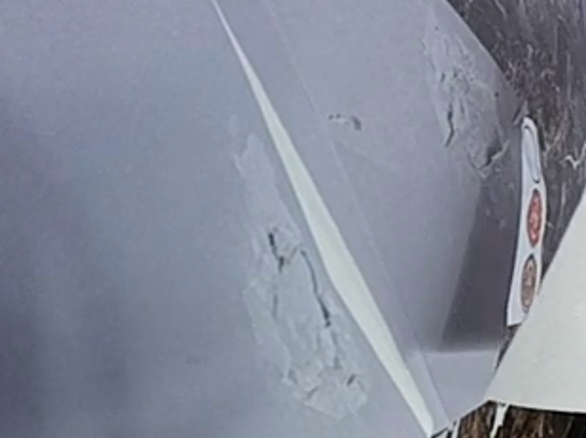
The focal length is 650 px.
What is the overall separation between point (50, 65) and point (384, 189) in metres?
0.114

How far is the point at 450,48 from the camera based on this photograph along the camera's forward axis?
241 millimetres

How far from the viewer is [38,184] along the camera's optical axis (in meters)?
0.091

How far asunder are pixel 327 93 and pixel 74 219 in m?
0.083

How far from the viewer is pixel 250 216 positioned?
0.432ft

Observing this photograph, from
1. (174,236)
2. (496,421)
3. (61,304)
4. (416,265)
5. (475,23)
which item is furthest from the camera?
(496,421)

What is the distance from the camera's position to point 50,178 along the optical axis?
92 millimetres

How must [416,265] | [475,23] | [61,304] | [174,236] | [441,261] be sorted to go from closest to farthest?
[61,304], [174,236], [416,265], [441,261], [475,23]

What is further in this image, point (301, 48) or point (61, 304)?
point (301, 48)

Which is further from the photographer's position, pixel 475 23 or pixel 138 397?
pixel 475 23

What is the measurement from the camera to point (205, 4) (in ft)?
0.401

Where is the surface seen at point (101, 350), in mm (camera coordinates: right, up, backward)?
(-31, -21, -99)

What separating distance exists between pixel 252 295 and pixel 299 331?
2.0cm

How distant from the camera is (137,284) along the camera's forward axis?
4.19 inches

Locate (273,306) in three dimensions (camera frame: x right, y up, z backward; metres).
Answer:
(-0.004, -0.019, -0.138)

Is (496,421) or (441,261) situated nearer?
(441,261)

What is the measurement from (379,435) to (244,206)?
0.089 m

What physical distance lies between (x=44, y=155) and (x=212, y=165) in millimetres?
38

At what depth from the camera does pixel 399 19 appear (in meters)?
0.200

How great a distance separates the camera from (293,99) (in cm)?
14.6

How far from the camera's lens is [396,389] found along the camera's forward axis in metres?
0.190

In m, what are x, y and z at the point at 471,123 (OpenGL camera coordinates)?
(0.073, 0.040, -0.258)

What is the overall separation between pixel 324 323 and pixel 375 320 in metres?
0.029
